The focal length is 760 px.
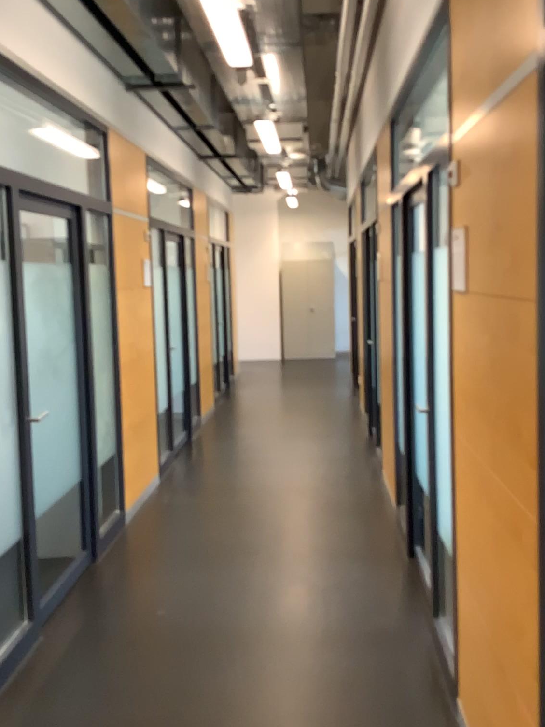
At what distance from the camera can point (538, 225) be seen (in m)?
1.63

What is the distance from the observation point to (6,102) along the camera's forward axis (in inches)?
133

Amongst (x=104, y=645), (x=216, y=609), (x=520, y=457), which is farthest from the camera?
(x=216, y=609)

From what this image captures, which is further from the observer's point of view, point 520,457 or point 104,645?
point 104,645

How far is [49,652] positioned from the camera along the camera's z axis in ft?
11.1

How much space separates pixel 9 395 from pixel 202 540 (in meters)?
1.86

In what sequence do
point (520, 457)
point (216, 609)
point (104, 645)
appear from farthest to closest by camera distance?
point (216, 609)
point (104, 645)
point (520, 457)

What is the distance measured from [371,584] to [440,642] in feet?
3.23

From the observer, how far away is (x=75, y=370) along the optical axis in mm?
4349

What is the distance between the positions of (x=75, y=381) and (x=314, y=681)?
2.15m

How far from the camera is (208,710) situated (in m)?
2.93

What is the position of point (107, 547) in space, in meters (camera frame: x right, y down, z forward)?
(-0.98, 1.09, 4.61)

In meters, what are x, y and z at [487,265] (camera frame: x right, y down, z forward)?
(0.60, -0.28, 2.11)

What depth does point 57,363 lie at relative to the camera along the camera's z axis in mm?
4175

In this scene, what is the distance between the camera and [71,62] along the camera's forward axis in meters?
4.10

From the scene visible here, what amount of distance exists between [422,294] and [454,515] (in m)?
1.58

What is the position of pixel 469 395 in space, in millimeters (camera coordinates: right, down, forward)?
(641, 104, 2467)

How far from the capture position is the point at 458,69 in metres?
2.25

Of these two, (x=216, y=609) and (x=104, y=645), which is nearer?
(x=104, y=645)

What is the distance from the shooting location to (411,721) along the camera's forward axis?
9.24 ft

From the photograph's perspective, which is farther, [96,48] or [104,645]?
[96,48]

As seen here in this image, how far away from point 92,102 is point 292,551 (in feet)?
9.53

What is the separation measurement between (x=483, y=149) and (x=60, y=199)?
229 centimetres
